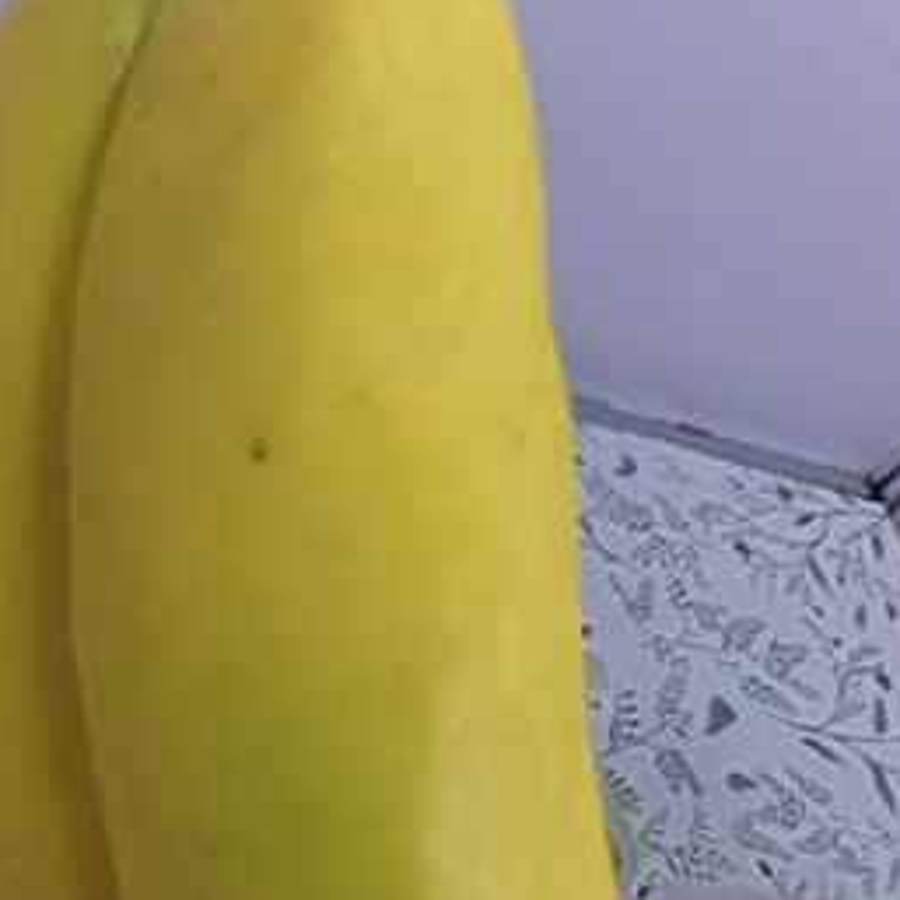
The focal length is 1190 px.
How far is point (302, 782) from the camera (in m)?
0.065
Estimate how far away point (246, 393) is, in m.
0.064
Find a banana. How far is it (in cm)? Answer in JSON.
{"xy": [320, 428], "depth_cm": 6.4}
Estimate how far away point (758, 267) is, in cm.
68.6
